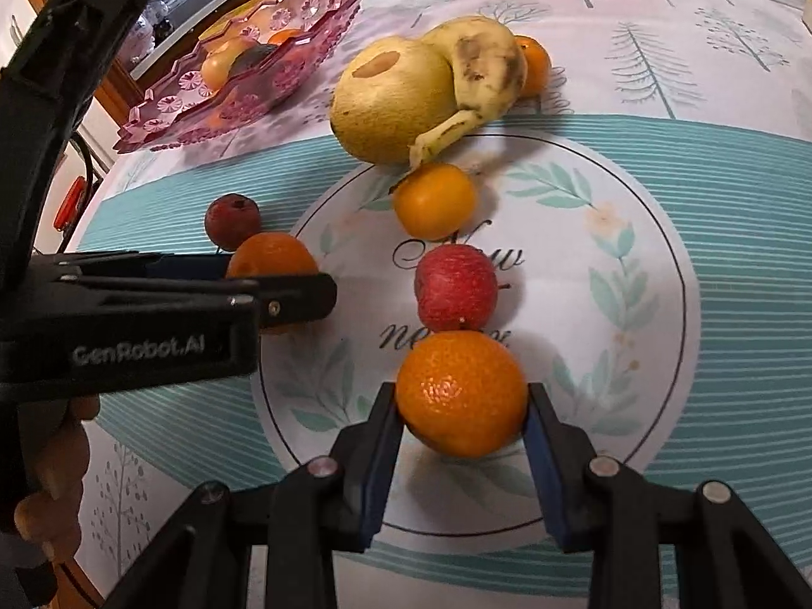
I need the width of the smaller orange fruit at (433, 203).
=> Approx. 3.4 cm.
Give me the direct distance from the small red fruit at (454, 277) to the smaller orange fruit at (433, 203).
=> Approx. 3.7 cm.
